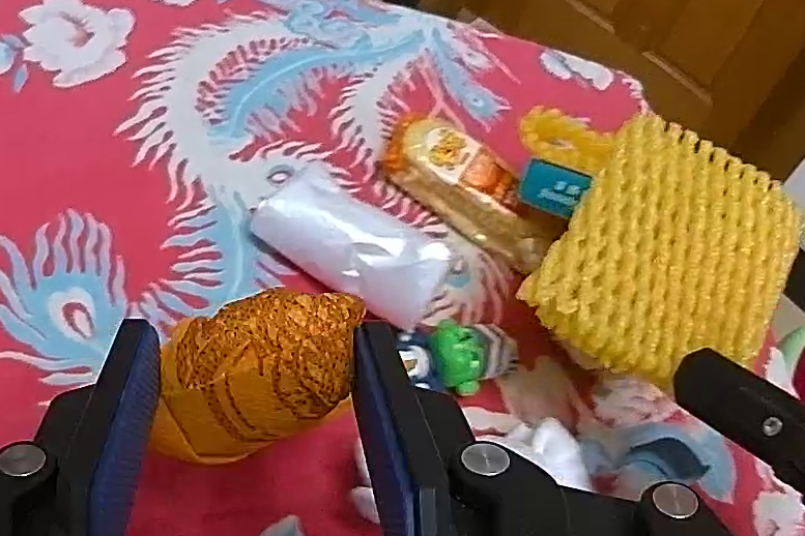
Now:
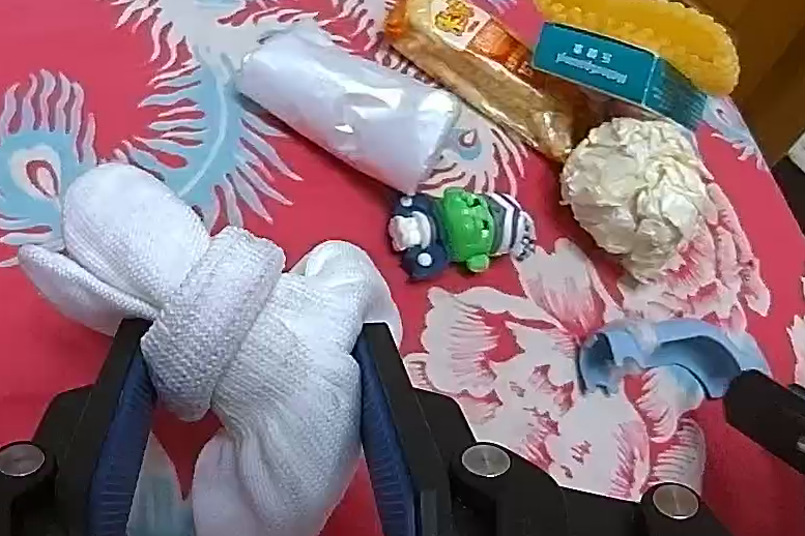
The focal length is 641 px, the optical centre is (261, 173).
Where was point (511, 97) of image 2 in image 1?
[497, 226]
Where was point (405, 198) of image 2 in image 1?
[404, 333]
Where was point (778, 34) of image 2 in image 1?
[754, 92]
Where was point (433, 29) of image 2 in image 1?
[427, 164]
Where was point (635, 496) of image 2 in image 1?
out of view
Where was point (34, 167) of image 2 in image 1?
[70, 309]
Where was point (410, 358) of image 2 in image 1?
hidden
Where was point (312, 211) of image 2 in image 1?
hidden
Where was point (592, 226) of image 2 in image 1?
[569, 346]
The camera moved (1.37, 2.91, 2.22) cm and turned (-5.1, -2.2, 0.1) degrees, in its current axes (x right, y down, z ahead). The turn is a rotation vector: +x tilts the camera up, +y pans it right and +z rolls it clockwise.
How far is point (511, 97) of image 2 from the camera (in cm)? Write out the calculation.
Same point in image 1: (497, 226)
Lens distortion: too large to triangulate
Depth by eye ~ 23.8 cm
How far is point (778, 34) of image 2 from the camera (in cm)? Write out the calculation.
Same point in image 1: (754, 92)
Lens distortion: too large to triangulate
Depth by eye ~ 115.2 cm
